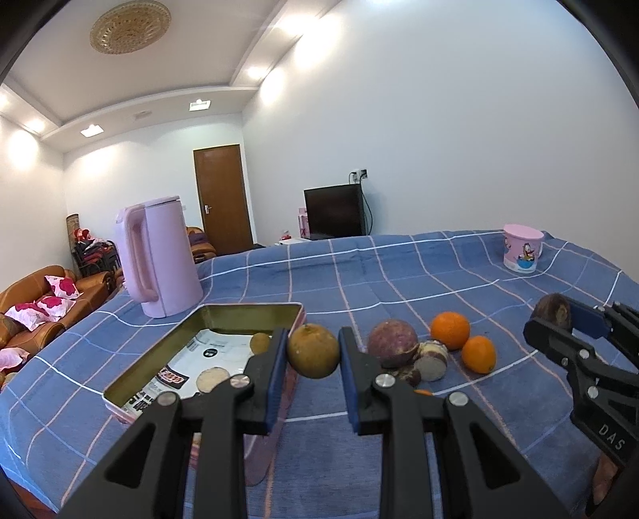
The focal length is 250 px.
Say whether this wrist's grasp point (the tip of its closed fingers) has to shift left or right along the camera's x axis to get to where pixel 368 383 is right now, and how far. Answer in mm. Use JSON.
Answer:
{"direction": "right", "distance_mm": 20}

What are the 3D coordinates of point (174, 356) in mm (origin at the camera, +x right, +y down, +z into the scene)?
(-164, 99, 245)

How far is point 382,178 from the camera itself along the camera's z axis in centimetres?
157.4

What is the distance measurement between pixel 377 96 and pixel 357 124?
29.8cm

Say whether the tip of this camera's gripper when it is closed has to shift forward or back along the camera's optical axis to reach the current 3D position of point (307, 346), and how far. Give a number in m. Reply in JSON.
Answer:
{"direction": "back", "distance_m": 0.027}

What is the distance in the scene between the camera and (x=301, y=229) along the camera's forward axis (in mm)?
2569

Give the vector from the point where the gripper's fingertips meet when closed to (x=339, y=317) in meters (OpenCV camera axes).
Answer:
(0.037, 0.026, 0.200)

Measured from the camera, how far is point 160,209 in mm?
356

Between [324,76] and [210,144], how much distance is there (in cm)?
285.7

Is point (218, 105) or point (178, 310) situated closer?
point (178, 310)

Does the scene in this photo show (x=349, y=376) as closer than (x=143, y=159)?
Yes

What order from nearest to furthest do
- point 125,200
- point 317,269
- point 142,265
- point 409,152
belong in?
1. point 142,265
2. point 317,269
3. point 409,152
4. point 125,200

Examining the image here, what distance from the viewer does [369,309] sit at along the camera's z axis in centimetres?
34.0

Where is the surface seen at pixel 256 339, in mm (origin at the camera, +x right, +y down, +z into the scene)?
(-61, 74, 258)

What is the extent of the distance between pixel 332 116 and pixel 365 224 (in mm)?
1005

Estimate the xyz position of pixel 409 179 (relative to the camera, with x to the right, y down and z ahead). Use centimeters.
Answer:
(61.3, -59.1, 138.5)

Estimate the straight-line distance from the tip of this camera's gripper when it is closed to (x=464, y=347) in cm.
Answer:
16.6

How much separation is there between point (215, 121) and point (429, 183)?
4.11 m

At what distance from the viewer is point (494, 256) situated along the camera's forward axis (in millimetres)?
449

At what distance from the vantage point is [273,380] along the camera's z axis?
0.08m

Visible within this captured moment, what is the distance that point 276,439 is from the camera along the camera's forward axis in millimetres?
152

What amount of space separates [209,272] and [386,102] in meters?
1.56

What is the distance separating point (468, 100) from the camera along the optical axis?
0.83 metres

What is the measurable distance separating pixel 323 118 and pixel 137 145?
341.1cm

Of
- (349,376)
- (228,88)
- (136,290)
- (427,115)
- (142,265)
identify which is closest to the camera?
(349,376)

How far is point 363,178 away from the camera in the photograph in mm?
1737

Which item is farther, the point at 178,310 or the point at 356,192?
the point at 356,192
